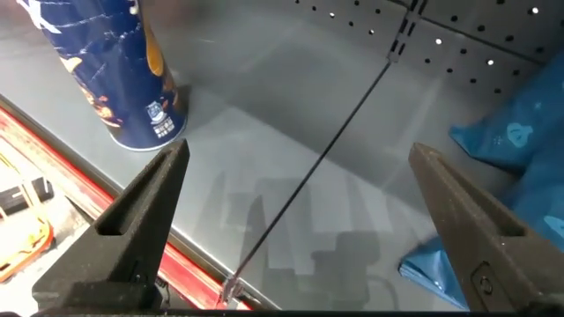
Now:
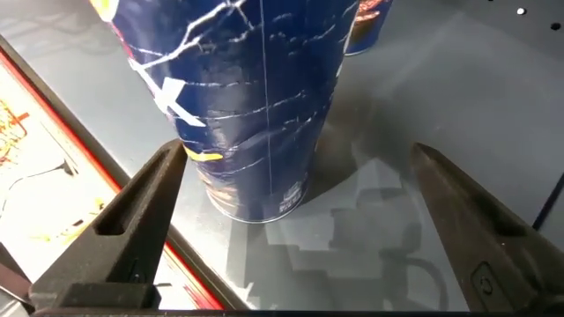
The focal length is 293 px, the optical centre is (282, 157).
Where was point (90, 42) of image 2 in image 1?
[17, 47]
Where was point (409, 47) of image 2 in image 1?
[269, 43]
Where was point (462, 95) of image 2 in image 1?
[303, 70]
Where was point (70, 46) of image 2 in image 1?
out of view
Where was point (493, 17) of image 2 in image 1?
[322, 22]
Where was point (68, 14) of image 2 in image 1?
out of view
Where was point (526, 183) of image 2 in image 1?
[339, 118]
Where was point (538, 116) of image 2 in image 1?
[351, 80]
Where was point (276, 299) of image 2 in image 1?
hidden
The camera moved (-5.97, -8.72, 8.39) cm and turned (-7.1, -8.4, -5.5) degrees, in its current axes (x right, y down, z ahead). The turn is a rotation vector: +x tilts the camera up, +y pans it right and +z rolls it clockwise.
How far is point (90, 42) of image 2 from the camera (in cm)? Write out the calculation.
Same point in image 1: (17, 47)
Lens distortion: small
Corrected for the turn = (17, 47) rotated by (7.1, 8.4, 5.5) degrees = (86, -4)
Shift in y = -4 - 42 = -46 px
Pixels from centre = -4 - 157 = -161 px
Depth = (focal length · move down - pixels from centre · move ahead) / shift = (293 · (-8.72) - (-161) · 8.39) / (-46) = (-2554.96 - (-1350.79)) / (-46) = -1204.17 / (-46) = 26.2 cm
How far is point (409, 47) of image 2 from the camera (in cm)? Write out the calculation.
Same point in image 1: (269, 43)
Lens distortion: small
Corrected for the turn = (269, 43) rotated by (7.1, 8.4, 5.5) degrees = (326, -1)
Shift in x = 326 - 409 = -83 px
Pixels from centre = 326 - 282 = 44 px
Depth = (focal length · move right - pixels from centre · move ahead) / shift = (293 · (-5.97) - 44 · 8.39) / (-83) = (-1749.21 - 369.16) / (-83) = -2118.37 / (-83) = 25.5 cm
